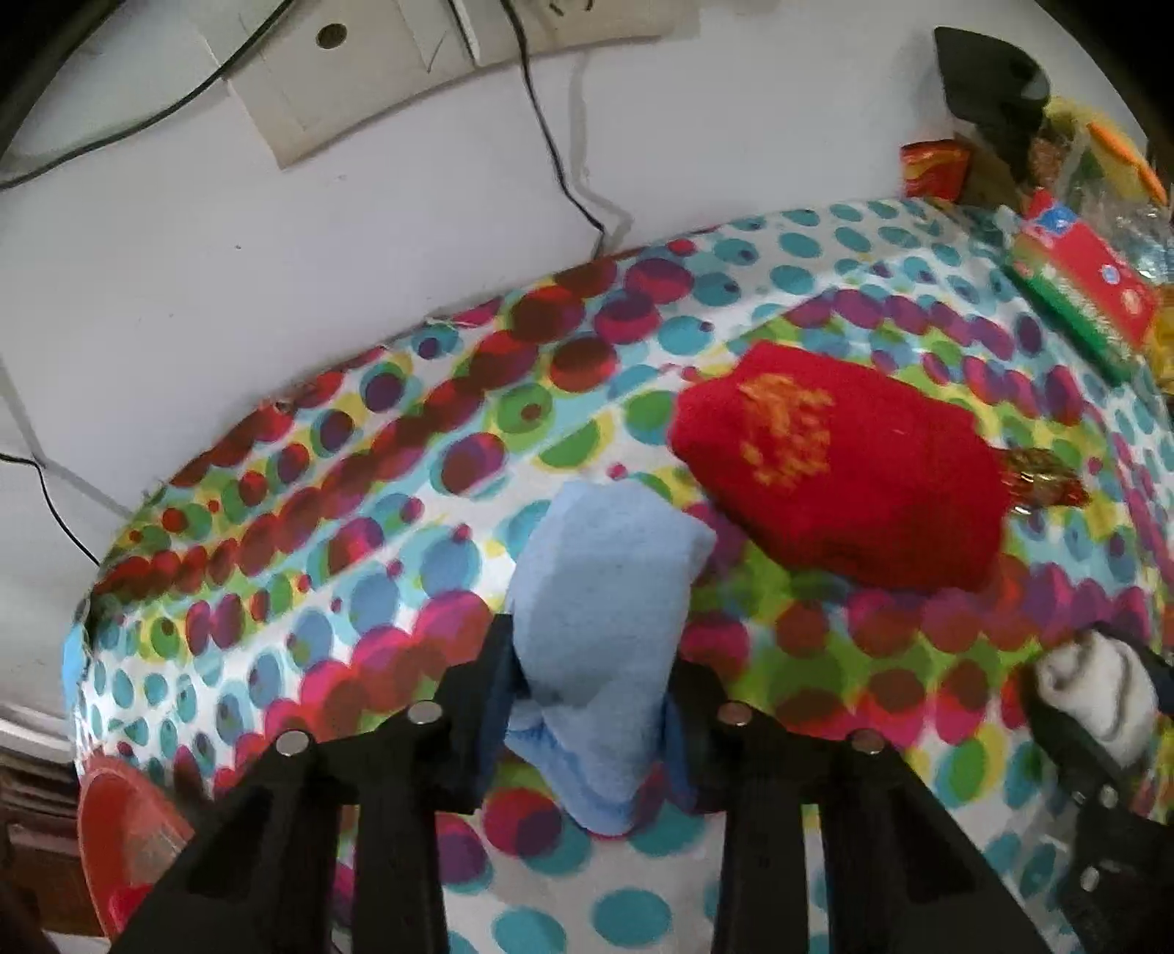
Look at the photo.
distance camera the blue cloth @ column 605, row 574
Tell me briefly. Close to 4 inches.
